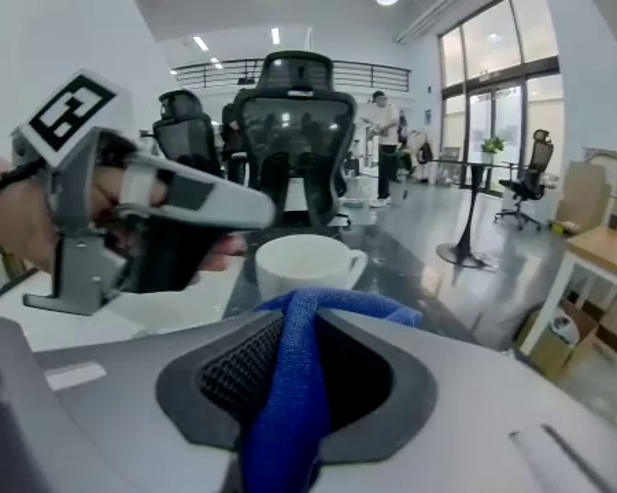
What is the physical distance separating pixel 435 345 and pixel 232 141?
113.62 inches

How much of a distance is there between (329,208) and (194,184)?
3.089 ft

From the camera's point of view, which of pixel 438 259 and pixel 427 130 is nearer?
pixel 438 259

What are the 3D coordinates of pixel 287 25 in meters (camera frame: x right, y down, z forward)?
(-0.516, -5.441, 3.356)

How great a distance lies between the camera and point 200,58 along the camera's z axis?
3674mm

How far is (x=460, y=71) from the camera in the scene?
3.272 m

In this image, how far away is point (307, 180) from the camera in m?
0.902

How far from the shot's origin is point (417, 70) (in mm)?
4088

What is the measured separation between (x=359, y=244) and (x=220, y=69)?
6.282 meters

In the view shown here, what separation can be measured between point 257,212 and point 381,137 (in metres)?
2.953

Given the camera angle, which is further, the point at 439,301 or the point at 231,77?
the point at 231,77

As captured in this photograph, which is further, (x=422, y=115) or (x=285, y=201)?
(x=422, y=115)

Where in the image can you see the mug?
[305,264]

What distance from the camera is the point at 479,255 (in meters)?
1.384

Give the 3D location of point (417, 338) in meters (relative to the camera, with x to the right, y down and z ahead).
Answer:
(0.043, 0.038, 0.076)

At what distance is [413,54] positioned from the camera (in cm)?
392.9

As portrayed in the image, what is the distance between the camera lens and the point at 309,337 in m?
0.105

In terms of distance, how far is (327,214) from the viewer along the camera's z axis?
102.6 centimetres
